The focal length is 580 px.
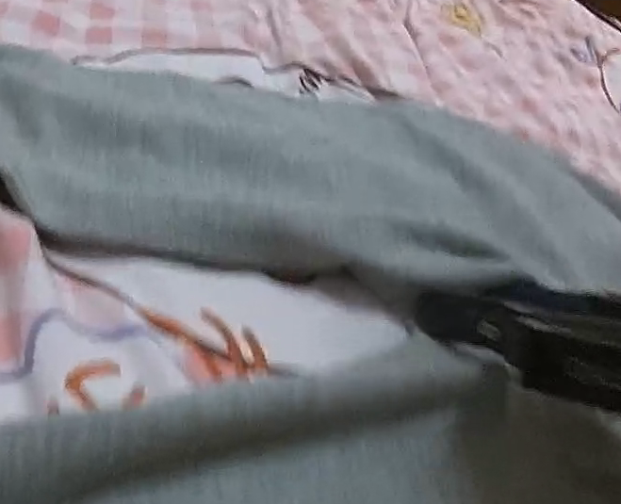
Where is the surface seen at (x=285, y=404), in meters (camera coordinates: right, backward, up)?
(-0.006, -0.152, -0.041)

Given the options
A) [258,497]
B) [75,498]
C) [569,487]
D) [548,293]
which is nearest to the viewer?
[75,498]

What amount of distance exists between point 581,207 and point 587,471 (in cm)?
22.2

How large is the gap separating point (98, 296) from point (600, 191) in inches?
14.85

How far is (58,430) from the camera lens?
0.120m

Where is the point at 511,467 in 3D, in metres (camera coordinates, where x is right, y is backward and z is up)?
(0.074, -0.185, -0.070)

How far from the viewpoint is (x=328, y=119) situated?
1.131 feet

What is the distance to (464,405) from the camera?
192 millimetres

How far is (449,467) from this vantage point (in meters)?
0.174

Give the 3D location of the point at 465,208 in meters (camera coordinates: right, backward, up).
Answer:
(0.090, -0.323, 0.027)

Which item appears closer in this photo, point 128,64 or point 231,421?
point 231,421

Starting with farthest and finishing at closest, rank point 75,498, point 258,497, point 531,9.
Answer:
point 531,9, point 258,497, point 75,498

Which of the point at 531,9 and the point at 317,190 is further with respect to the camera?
the point at 531,9

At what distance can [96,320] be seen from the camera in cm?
16.9

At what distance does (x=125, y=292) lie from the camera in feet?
0.621

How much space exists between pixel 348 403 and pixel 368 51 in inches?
13.52

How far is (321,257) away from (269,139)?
0.093 meters

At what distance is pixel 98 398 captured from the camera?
147 mm

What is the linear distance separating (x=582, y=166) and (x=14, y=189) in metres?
0.437

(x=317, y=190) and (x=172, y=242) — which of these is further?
(x=317, y=190)

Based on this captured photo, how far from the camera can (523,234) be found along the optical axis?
13.18 inches

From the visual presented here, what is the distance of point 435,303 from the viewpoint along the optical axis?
0.218 m

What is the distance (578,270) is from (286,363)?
0.223 meters
